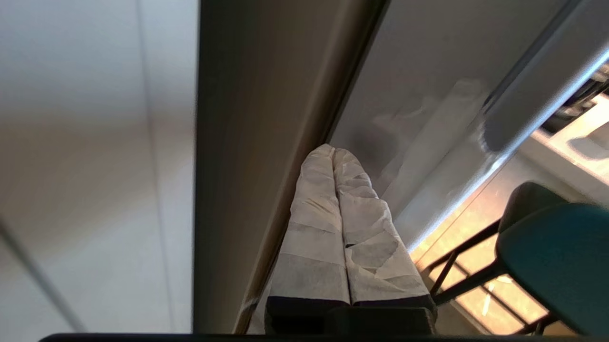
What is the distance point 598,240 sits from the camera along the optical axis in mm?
625

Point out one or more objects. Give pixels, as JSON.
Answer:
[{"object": "dark side wall", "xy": [247, 143]}]

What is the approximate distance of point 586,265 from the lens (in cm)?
65.3
